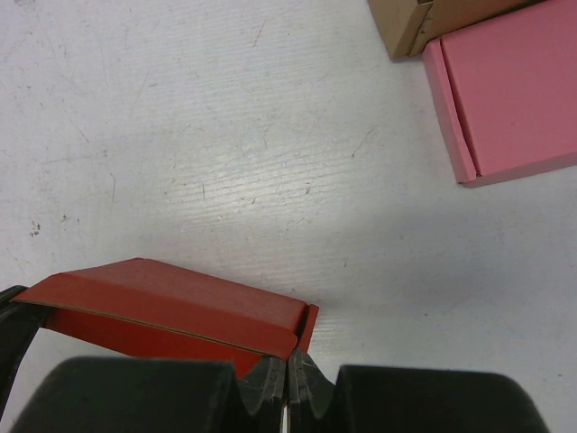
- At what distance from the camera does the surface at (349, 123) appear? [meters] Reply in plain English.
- The surface at (349, 123) sits 0.214 m from the camera.
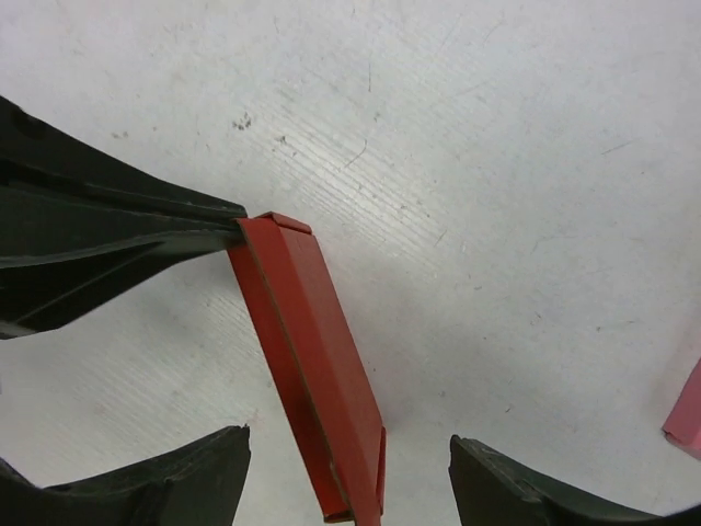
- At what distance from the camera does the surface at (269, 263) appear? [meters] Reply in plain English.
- The surface at (269, 263) sits 0.162 m from the camera.
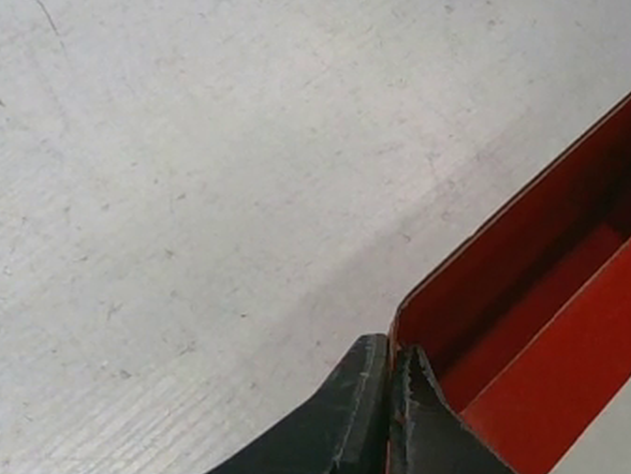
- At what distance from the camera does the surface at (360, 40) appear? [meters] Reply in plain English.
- The surface at (360, 40) sits 0.279 m from the camera.
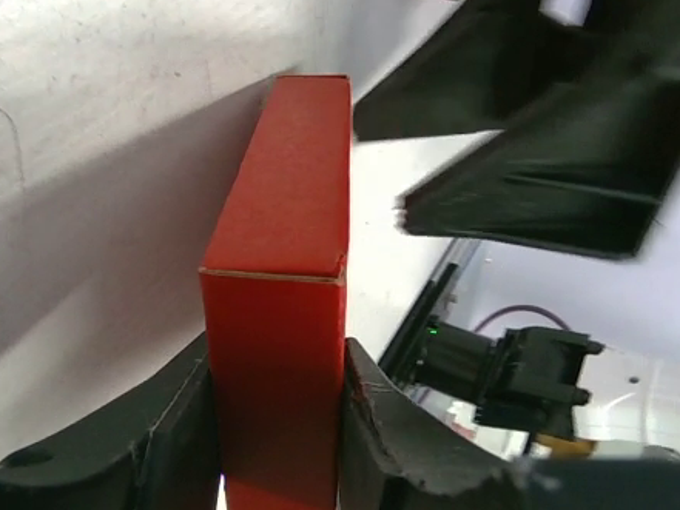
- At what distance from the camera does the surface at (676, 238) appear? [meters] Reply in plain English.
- The surface at (676, 238) sits 0.724 m from the camera.
